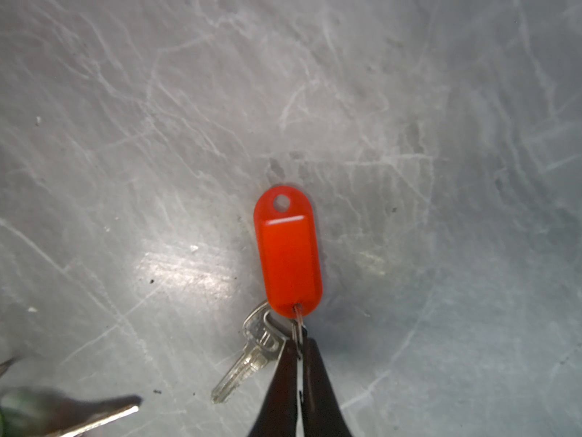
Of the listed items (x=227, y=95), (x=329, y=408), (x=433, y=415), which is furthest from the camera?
(x=433, y=415)

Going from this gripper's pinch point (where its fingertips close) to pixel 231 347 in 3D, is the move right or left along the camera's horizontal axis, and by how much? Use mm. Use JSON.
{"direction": "left", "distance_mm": 27}

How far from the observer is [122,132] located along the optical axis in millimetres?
87

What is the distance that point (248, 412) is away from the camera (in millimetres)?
114

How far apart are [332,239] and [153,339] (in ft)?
0.275

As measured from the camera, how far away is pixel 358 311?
10.2cm

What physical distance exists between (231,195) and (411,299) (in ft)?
0.269

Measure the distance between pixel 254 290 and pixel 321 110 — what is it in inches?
2.73

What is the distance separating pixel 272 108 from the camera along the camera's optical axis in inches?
3.34

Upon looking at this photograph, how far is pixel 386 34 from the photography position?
0.079 meters

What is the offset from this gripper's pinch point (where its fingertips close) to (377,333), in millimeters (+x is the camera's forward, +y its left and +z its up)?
(8, -34, 2)

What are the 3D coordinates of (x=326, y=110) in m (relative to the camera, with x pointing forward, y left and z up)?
(0.085, -0.012, 0.036)

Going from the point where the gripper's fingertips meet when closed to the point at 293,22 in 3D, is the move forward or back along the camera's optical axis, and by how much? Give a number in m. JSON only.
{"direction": "back", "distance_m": 0.017}

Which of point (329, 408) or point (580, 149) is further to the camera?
point (580, 149)

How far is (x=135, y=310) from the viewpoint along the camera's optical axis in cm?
10.3

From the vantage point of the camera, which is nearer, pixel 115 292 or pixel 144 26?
pixel 144 26

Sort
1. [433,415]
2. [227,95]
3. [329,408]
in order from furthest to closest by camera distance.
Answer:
[433,415] > [227,95] > [329,408]

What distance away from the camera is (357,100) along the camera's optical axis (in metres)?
0.084

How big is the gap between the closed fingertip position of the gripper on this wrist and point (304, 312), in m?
0.013

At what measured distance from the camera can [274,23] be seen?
0.079 meters

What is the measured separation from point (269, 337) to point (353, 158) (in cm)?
7.6

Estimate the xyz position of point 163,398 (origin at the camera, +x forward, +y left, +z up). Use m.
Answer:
(0.112, 0.056, -0.074)

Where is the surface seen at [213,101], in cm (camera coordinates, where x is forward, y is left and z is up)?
(8.4, 2.6, 3.8)

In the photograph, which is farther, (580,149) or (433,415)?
(433,415)

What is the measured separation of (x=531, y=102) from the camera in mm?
83

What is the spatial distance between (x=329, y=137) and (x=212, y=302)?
76 millimetres
